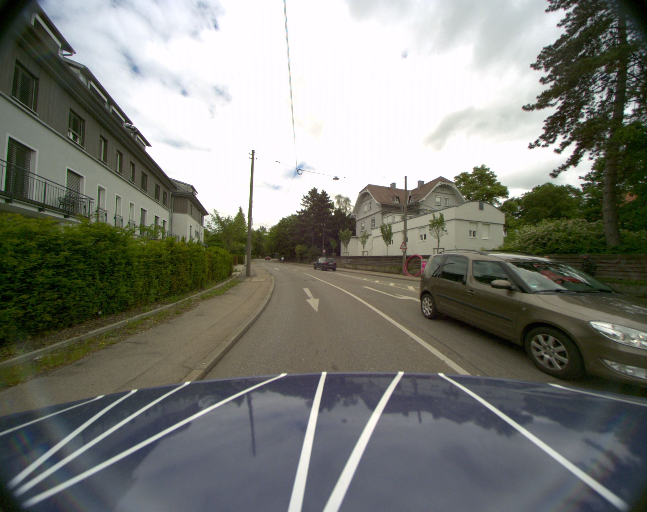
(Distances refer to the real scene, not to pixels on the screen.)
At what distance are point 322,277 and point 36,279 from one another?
1529 centimetres

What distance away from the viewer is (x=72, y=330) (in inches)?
166

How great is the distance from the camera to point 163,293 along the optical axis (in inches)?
264

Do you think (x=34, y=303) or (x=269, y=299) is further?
(x=269, y=299)

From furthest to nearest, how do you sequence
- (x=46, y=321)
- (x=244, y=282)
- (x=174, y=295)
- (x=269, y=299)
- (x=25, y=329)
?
(x=244, y=282)
(x=269, y=299)
(x=174, y=295)
(x=46, y=321)
(x=25, y=329)

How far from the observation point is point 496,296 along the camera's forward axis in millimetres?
3425

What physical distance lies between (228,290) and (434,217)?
17.9m

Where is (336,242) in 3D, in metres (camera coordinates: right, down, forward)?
(2.59, -3.65, 52.16)

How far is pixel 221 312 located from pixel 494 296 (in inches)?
259

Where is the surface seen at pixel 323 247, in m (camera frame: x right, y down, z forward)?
(-0.23, -2.21, 47.19)

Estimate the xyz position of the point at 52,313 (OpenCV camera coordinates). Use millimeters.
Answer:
(-4462, 897, 3727)

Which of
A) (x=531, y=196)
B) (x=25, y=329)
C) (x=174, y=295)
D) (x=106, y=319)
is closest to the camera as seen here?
(x=25, y=329)

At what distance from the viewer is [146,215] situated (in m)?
19.4

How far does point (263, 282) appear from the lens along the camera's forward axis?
1368cm

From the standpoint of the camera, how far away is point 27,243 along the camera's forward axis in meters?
3.56

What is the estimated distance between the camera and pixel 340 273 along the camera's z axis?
24914 millimetres

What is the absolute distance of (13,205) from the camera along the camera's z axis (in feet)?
24.5

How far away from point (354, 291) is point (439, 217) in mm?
17851

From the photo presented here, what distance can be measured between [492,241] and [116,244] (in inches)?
1133

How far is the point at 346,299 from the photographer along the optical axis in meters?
8.80

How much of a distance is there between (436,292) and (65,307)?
7063 mm

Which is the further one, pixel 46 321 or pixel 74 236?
pixel 74 236

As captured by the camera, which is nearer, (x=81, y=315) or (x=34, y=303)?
(x=34, y=303)
